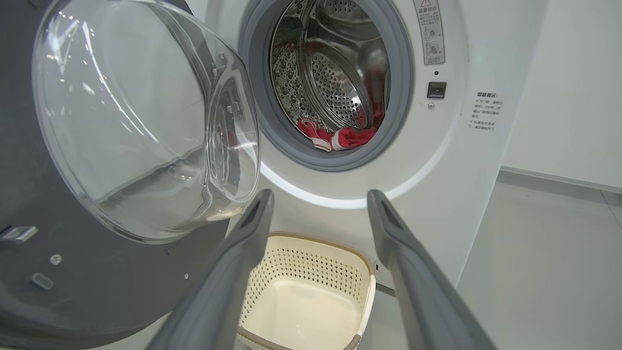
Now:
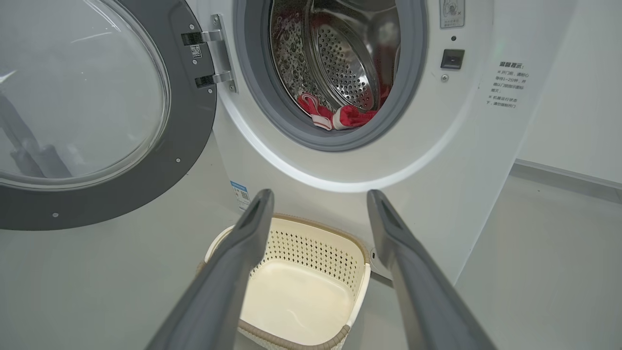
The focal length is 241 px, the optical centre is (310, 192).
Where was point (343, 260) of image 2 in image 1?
[348, 274]
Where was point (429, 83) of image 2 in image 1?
[418, 111]
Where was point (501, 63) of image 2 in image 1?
[478, 93]
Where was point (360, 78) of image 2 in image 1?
[353, 100]
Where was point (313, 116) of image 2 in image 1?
[313, 139]
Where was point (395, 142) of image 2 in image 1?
[390, 162]
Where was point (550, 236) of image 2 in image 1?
[543, 239]
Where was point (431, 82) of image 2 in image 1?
[419, 110]
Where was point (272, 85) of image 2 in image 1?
[274, 112]
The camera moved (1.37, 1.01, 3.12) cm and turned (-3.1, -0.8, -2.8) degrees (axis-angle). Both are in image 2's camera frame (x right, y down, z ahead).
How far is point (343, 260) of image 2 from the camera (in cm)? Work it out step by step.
Same point in image 1: (348, 274)
Lens distortion: small
Corrected for the turn = (348, 274) rotated by (3.1, 0.8, 2.8) degrees = (347, 262)
Parallax in x = 347 − 343 = 4 px, too small to triangulate
Depth by eye ≈ 51.5 cm
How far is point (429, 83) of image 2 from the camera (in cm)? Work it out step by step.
Same point in image 1: (418, 111)
Lens distortion: small
Corrected for the turn = (418, 111) rotated by (3.1, 0.8, 2.8) degrees = (428, 101)
Parallax in y = 101 − 83 = 18 px
Pixels from centre = 101 − 192 = -91 px
Depth = (focal length × move down − pixels from centre × move ahead) / parallax = (241 × 1.01 − (-91) × 3.12) / 18 = (243.41 − (-283.92)) / 18 = 527.33 / 18 = 29.3 cm
